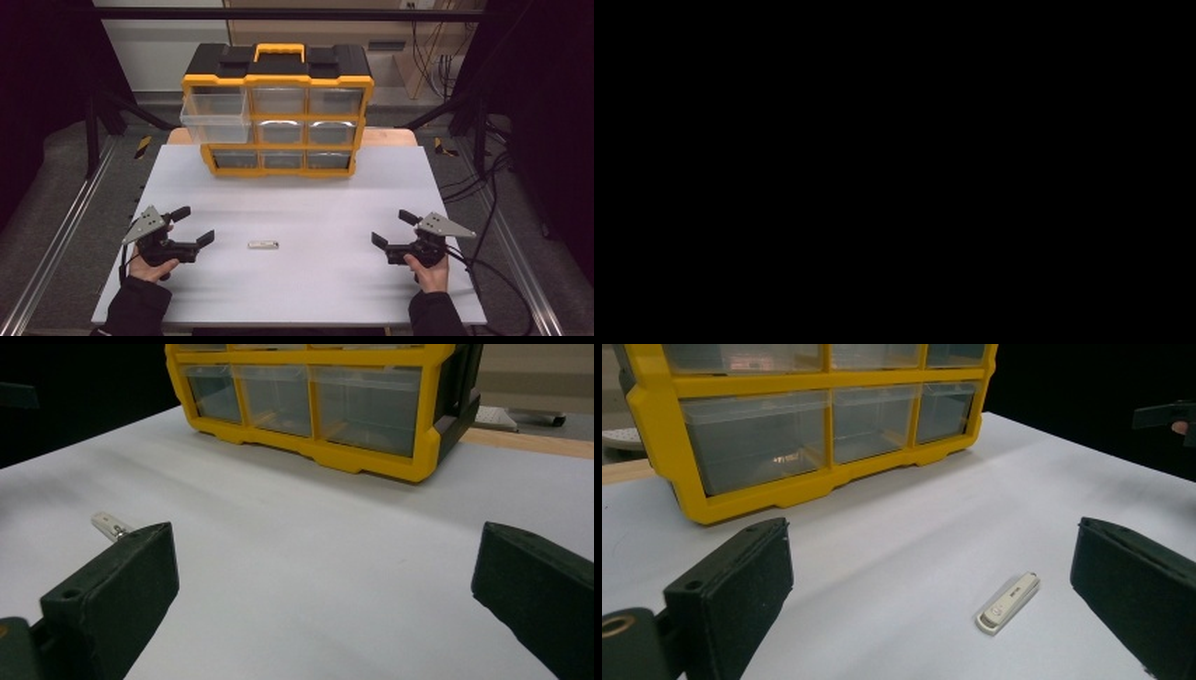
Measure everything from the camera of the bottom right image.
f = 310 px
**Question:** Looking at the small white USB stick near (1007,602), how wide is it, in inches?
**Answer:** 0.7 inches

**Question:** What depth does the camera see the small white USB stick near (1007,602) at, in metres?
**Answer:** 0.221 metres

